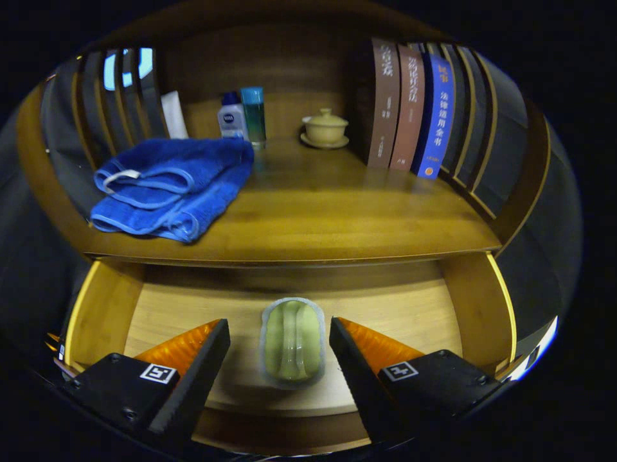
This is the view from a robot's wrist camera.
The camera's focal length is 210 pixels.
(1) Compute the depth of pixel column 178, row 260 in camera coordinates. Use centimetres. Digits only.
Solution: 15.7
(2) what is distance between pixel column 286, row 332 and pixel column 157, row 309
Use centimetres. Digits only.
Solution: 19.5
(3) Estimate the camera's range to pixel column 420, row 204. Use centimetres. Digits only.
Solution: 23.4
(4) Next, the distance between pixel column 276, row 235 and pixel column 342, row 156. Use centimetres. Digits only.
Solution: 22.5
